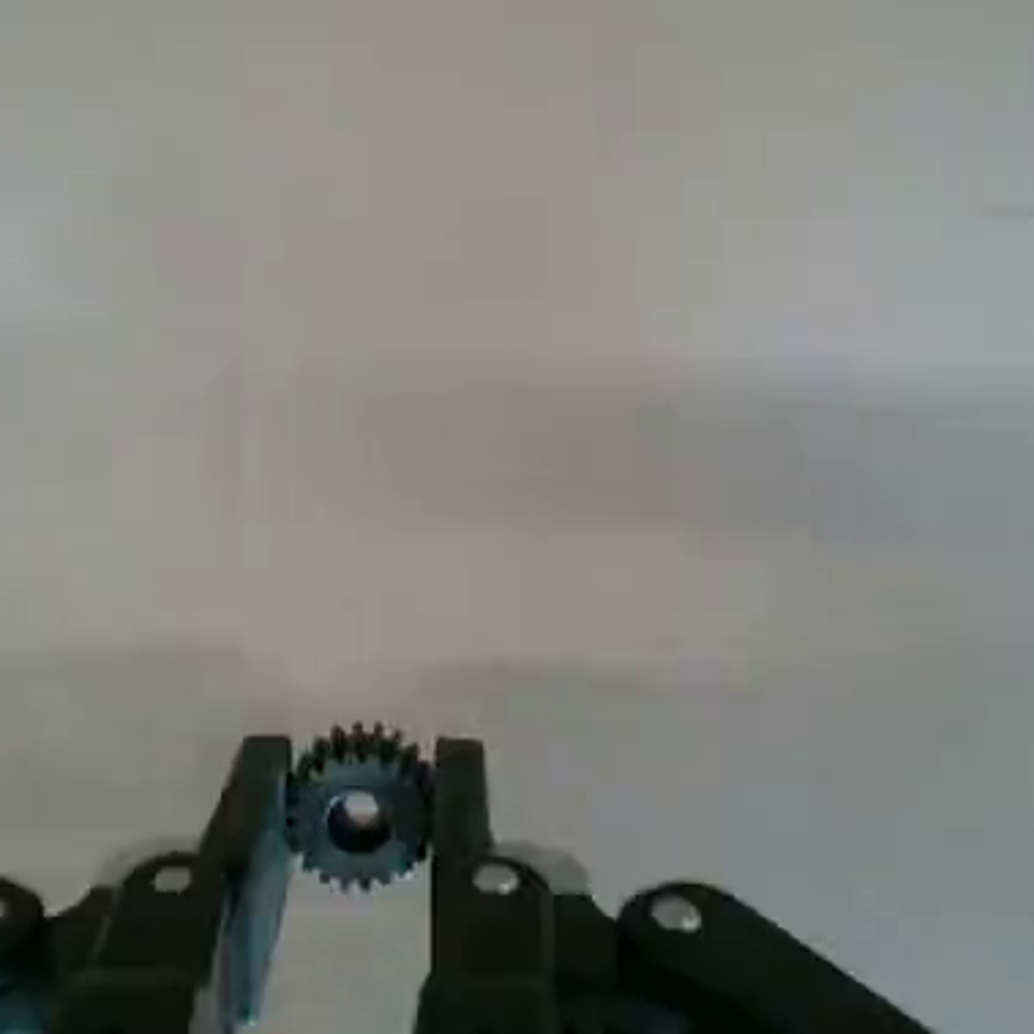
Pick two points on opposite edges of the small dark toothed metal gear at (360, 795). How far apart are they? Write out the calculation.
Real size ≈ 2.2 cm
Edges: (360, 724), (360, 888)
Size in the image = 888 − 724 = 164 px
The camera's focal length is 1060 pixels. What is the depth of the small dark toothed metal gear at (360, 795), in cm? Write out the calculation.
Depth = focal length × real size / size in the image = 1060 × 2.2 / 164 = 14.2 cm
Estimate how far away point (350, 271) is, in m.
0.214
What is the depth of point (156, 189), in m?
0.210
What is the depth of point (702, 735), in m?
0.227
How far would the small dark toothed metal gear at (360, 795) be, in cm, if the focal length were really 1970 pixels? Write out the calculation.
Depth = focal length × real size / size in the image = 1970 × 2.2 / 164 = 26.4 cm
